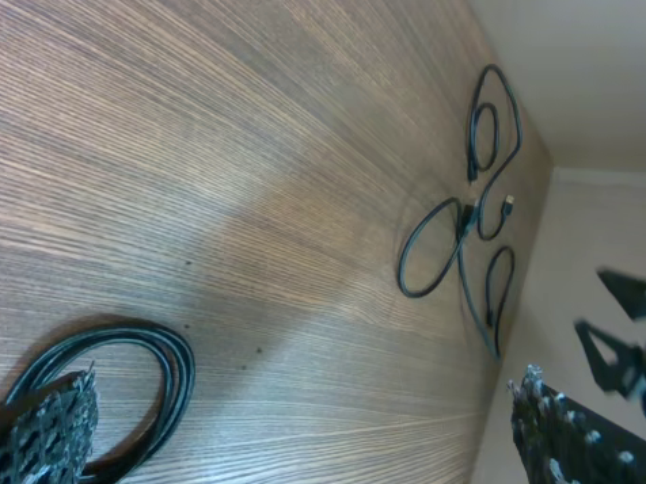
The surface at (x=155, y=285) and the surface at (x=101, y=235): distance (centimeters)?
4.8 centimeters
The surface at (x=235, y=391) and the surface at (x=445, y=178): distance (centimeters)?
35.3 centimeters
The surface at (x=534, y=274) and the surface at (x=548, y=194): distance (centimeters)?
16.2 centimeters
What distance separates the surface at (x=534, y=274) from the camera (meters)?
0.864 meters
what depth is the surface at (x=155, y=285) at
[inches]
10.8 inches
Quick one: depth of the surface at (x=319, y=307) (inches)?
15.8 inches
